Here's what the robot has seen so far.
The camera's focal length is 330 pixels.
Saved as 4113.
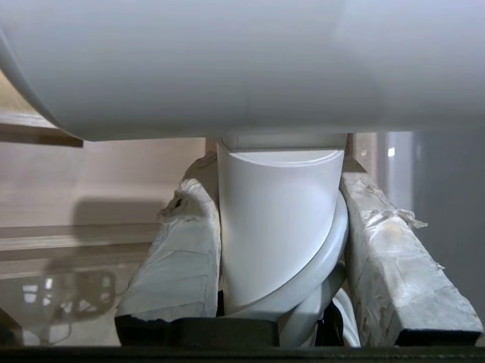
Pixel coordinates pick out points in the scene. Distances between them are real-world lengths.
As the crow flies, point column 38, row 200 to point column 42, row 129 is 13 cm.
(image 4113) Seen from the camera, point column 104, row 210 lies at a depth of 61 cm.
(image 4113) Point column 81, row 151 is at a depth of 60 cm.
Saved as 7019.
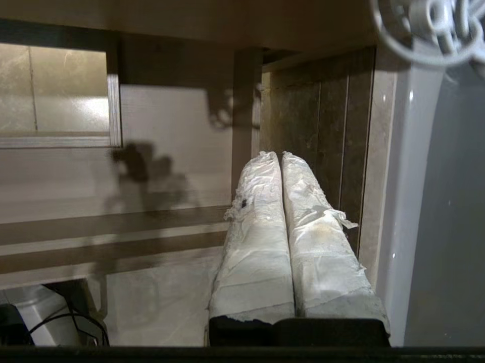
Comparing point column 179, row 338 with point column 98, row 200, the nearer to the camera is point column 98, row 200.
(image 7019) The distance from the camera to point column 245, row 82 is 67 cm.
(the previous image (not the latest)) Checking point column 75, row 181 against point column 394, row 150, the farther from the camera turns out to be point column 75, row 181.
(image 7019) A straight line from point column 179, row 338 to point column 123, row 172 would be 67 cm long.
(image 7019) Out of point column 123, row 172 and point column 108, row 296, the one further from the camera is point column 108, row 296.
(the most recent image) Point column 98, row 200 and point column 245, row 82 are 39 cm apart.
